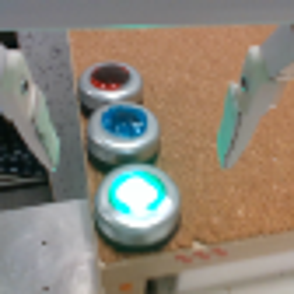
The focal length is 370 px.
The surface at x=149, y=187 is four centimetres above the work surface.
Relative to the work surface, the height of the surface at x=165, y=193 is four centimetres.
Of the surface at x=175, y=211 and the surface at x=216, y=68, the surface at x=175, y=211 is higher.
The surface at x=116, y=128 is four centimetres above the work surface.
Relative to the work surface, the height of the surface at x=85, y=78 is four centimetres.
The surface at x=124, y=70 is four centimetres above the work surface.
